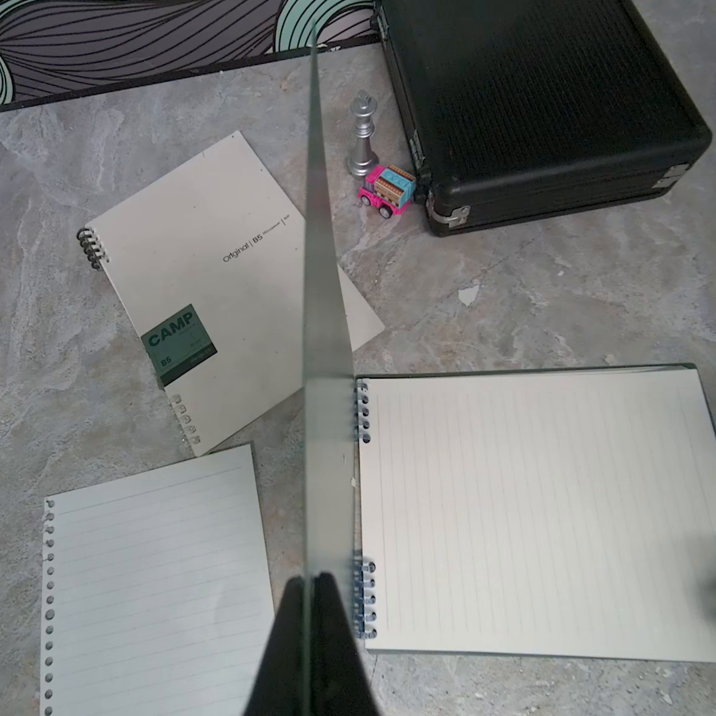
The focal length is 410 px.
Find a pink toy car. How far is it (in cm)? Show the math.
Pixel: (389, 187)
Opposite edges: (365, 179), (410, 202)
Size in the image = sqrt((410 - 365)^2 + (202 - 179)^2) = 51 px
Actual size ≈ 4.6 cm
Distance = focal length * actual size / size in the image = 410 * 4.6 / 51 = 37.0 cm
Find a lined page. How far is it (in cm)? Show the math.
Pixel: (155, 563)
Opposite edges: (43, 580), (268, 580)
Size in the image = 268 - 43 = 225 px
Actual size ≈ 17.8 cm
Distance = focal length * actual size / size in the image = 410 * 17.8 / 225 = 32.4 cm
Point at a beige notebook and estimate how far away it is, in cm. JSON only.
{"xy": [196, 248], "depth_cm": 40.3}
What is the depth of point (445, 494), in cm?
30.8
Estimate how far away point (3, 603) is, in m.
0.32
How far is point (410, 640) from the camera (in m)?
0.28
